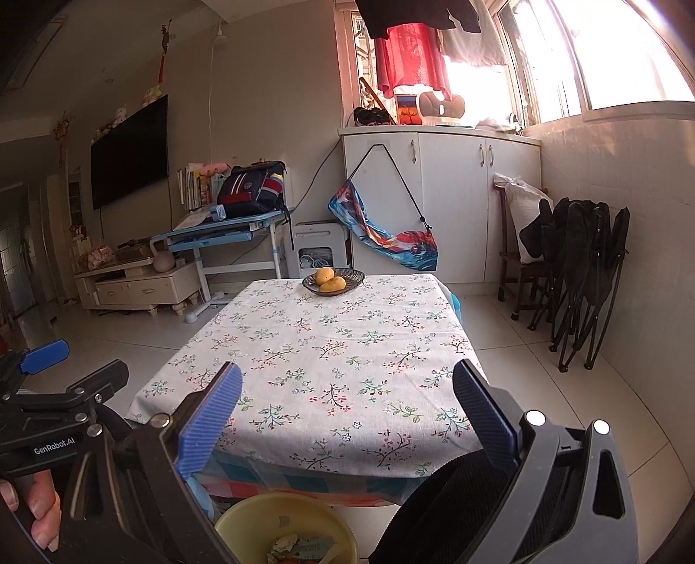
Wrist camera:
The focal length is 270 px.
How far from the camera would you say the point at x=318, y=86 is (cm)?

131

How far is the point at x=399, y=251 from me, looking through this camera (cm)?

137

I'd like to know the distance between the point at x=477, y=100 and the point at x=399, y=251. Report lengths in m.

1.24

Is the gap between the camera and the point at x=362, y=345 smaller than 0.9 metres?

Yes

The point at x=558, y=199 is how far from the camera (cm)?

106

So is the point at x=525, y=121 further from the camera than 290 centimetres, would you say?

No

